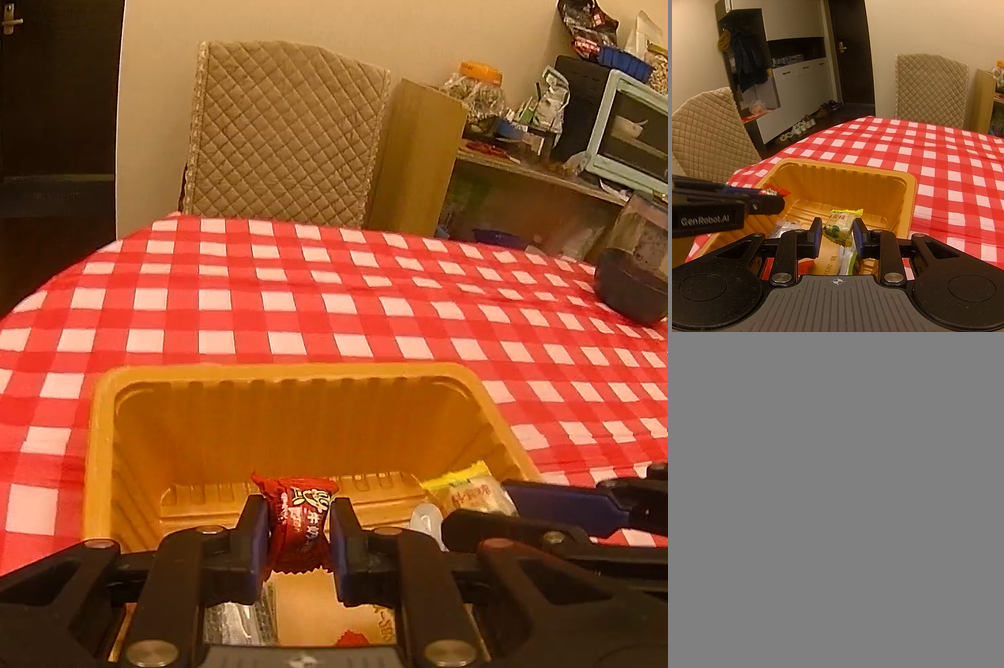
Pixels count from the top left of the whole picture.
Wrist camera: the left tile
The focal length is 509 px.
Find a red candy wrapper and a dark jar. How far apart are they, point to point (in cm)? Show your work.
Red candy wrapper: pixel (300, 522), depth ≈ 13.7 cm
Dark jar: pixel (646, 267), depth ≈ 53.1 cm
Gap across the image ≈ 48.2 cm
Depth gap = 53.1 − 13.7 = 39.4 cm
Total distance = √(gap across the image² + depth gap²) = √(48.2² + 39.4²) = 62.3 cm
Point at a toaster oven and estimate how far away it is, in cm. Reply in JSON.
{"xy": [650, 138], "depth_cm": 105.5}
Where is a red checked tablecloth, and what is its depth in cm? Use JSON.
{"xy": [316, 294], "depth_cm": 46.5}
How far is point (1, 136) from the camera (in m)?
2.442
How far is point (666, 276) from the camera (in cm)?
52.3
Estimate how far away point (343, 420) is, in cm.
28.8
